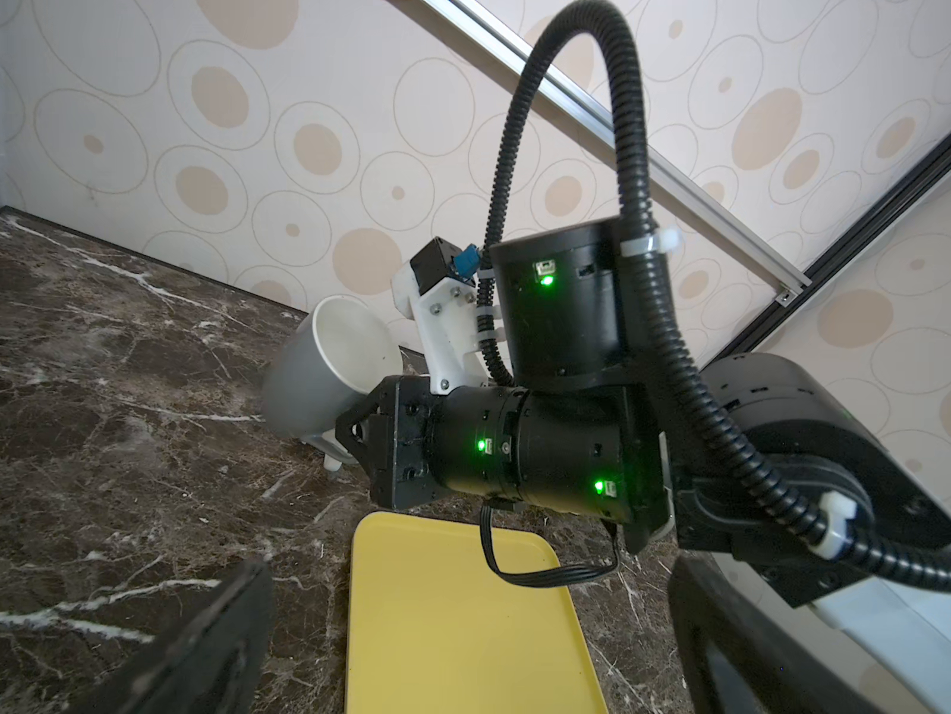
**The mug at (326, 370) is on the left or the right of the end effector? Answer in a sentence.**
Measured against the claw, the mug at (326, 370) lies left.

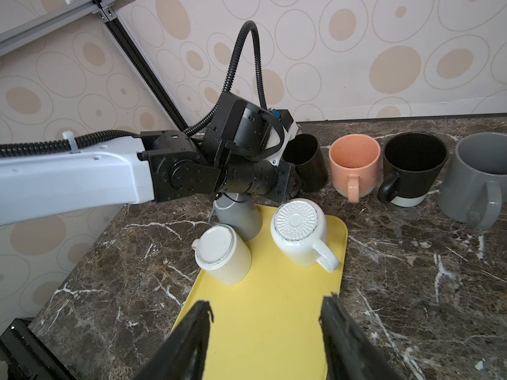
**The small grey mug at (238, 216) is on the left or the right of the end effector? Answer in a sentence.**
Measured against the claw, the small grey mug at (238, 216) lies left.

